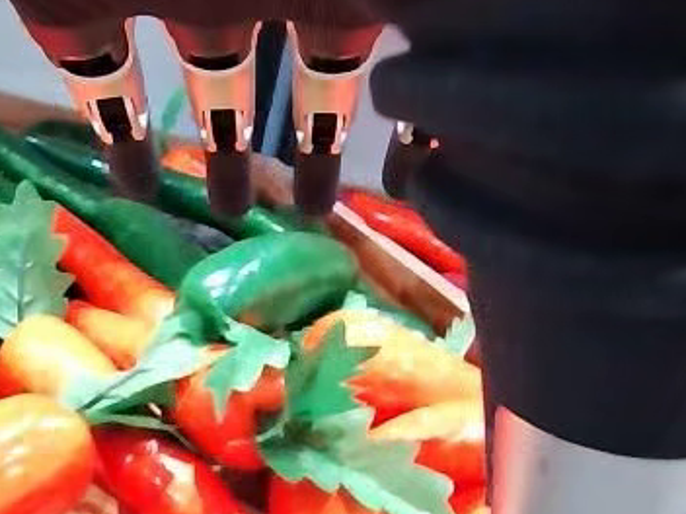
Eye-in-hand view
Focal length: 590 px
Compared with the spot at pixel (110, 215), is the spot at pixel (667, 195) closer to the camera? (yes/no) yes
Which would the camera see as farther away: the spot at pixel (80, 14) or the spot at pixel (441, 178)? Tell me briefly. The spot at pixel (80, 14) is further away.
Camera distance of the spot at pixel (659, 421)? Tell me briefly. The depth is 0.064 meters.
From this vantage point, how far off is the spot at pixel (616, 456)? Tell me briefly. 0.067 meters from the camera.
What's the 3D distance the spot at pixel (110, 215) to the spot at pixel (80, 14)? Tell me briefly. About 0.313 meters.
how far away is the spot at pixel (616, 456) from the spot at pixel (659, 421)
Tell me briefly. Best guess: 0.006 meters.
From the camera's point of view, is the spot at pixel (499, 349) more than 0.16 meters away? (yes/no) no
